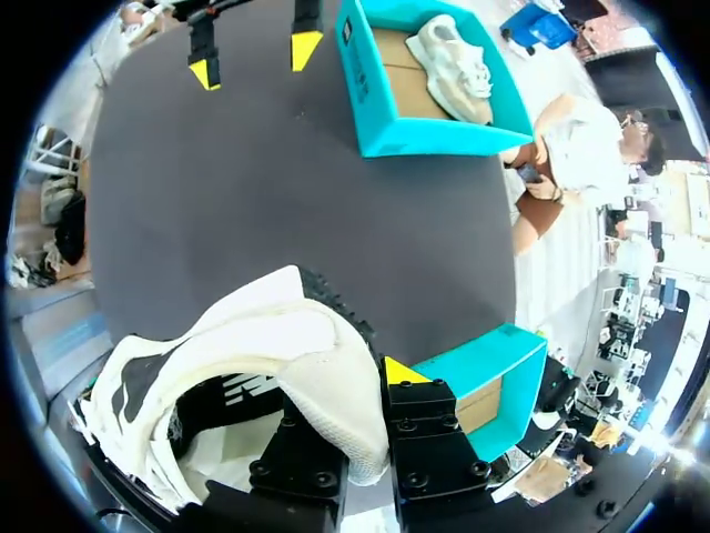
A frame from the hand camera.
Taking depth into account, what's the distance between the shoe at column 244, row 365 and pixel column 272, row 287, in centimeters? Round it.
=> 5 cm
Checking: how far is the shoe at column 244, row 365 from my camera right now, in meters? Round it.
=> 0.07 m
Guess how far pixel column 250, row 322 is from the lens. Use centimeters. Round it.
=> 8 cm
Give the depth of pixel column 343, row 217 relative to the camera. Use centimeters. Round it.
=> 37 cm
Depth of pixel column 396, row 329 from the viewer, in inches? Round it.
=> 17 in
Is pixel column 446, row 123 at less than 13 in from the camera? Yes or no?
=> yes
